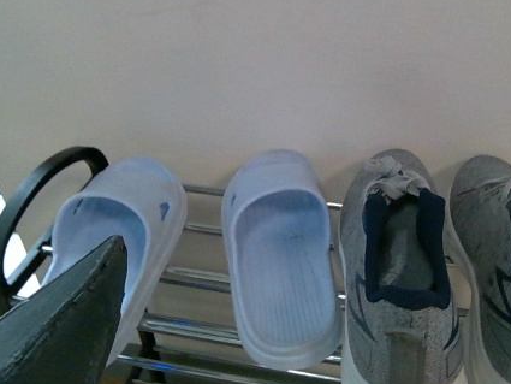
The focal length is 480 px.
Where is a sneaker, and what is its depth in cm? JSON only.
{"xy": [402, 352], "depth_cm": 26.7}
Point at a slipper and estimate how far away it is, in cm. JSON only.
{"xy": [277, 229], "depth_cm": 46.0}
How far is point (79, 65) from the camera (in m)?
0.535
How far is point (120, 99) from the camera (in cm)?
54.8
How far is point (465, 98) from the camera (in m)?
0.478
